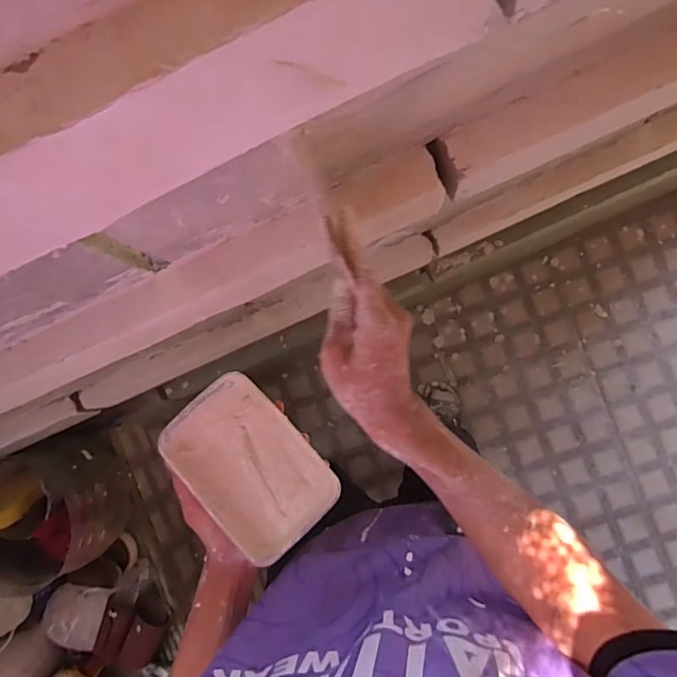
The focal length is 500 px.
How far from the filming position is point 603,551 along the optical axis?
140.9 centimetres

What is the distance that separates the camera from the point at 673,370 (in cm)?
145.5

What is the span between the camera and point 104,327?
0.49 meters

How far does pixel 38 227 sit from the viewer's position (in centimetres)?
26.3

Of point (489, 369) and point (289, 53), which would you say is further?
point (489, 369)

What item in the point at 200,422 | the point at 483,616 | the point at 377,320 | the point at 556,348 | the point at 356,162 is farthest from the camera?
the point at 556,348

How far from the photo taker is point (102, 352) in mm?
508

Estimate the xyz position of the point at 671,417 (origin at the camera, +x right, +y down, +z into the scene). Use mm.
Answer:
(963, 229, 1438)

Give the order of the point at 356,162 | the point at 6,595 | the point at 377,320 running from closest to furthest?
the point at 377,320
the point at 356,162
the point at 6,595

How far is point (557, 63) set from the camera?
428 millimetres

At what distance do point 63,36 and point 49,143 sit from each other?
0.04 meters

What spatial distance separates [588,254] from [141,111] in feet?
5.04

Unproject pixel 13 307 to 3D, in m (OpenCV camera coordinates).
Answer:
(-0.283, -0.027, 0.434)

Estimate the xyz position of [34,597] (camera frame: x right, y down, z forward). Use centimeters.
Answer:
(-56.2, 47.9, 92.0)

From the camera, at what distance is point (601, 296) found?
1.49 meters

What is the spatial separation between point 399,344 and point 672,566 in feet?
4.97

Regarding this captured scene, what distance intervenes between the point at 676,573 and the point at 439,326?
95.5 centimetres

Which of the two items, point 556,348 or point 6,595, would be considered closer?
point 6,595

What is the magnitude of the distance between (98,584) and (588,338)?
4.573 feet

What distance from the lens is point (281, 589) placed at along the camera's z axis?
1.535 ft

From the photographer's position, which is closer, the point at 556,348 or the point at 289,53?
the point at 289,53

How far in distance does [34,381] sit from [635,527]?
5.146 ft

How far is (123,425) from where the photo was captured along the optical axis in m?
1.03
